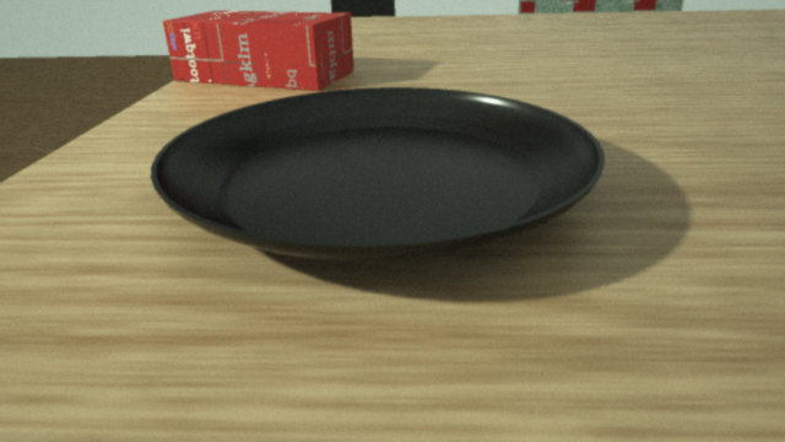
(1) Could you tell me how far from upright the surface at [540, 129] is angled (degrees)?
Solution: 51
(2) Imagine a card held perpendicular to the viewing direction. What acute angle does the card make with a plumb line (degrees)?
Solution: 27
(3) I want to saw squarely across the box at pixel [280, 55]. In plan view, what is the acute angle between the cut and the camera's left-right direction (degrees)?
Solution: 70
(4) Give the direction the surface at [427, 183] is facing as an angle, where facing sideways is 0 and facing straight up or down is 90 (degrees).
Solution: 90
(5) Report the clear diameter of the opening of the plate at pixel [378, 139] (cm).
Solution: 19.8
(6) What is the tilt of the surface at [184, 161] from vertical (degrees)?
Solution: 50
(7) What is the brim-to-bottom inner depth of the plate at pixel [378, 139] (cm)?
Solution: 1.8
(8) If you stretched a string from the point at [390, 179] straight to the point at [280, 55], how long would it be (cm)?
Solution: 22.7
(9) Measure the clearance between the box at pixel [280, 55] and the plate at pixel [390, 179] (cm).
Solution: 9.7
